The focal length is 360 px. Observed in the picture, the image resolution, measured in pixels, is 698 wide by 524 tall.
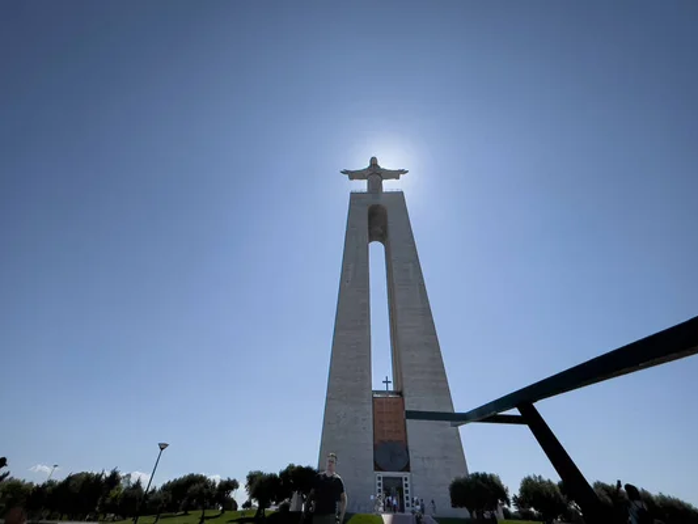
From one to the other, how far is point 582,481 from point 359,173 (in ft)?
111

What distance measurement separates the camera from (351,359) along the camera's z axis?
23.1 meters

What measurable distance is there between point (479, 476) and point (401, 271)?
14707 mm

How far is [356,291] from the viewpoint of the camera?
86.0 ft

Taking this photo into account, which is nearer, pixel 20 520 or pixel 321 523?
pixel 20 520

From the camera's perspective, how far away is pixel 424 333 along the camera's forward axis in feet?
79.0

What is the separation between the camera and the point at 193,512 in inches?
979

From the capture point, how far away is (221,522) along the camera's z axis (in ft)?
56.3

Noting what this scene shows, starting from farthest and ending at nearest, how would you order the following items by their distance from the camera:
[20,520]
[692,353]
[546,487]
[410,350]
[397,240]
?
[397,240]
[410,350]
[546,487]
[20,520]
[692,353]

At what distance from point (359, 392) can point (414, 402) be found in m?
3.36

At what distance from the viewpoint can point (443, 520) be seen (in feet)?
49.2

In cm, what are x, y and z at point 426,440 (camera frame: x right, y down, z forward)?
(441, 1014, 2007)

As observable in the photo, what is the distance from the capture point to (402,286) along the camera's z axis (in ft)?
85.7

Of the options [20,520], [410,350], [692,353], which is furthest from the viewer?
[410,350]

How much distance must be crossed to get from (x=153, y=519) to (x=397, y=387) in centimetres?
1655

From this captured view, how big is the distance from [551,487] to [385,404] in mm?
9861

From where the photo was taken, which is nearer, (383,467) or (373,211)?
(383,467)

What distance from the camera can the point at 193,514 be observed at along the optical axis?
925 inches

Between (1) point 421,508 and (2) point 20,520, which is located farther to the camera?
(1) point 421,508

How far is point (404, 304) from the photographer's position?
25.2 meters

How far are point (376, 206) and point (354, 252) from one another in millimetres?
5764

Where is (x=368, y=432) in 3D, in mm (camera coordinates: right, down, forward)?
(1161, 9843, 20408)

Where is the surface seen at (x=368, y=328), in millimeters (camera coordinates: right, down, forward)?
(1393, 4580, 24488)
